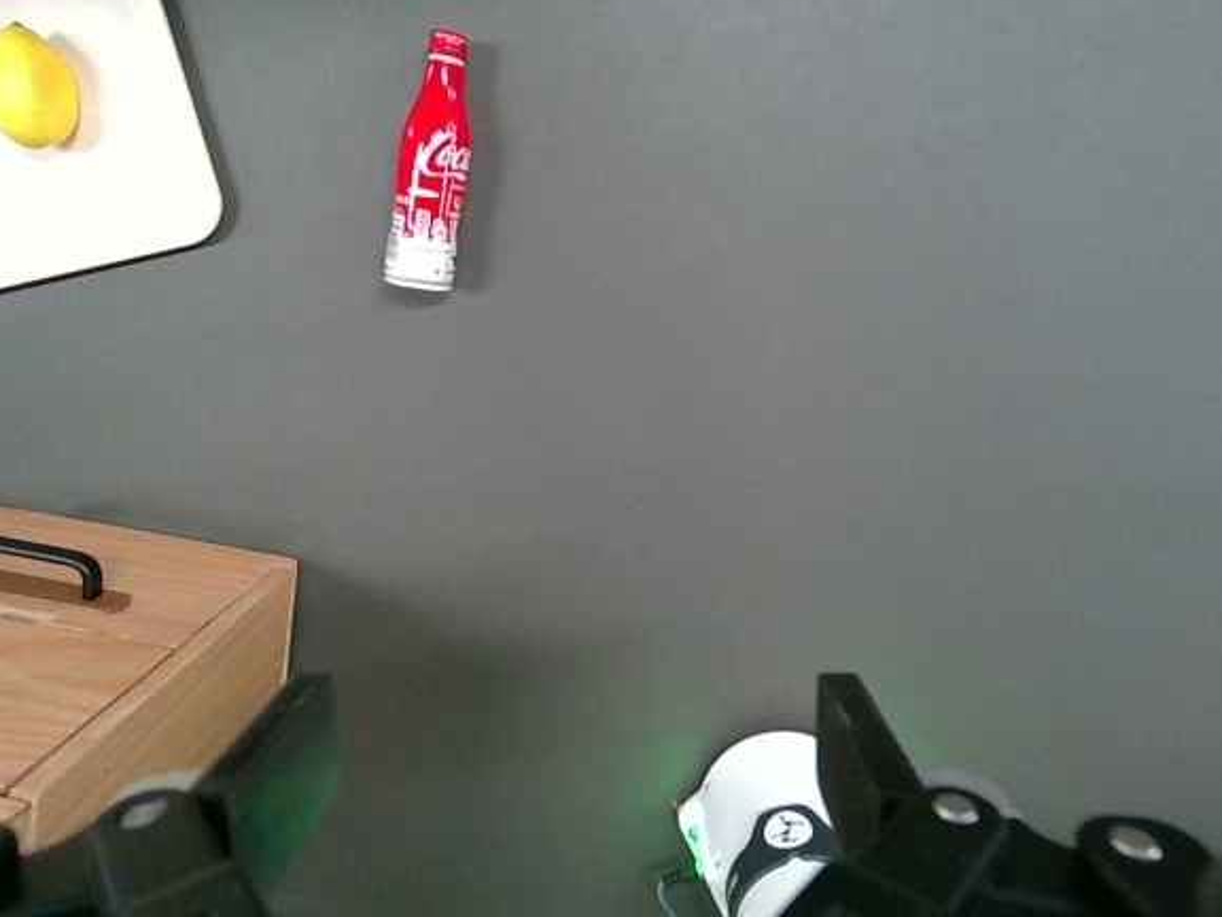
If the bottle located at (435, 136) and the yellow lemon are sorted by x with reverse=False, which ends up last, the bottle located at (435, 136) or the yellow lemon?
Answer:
the bottle
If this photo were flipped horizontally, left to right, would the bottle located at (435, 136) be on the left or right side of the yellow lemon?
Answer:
left
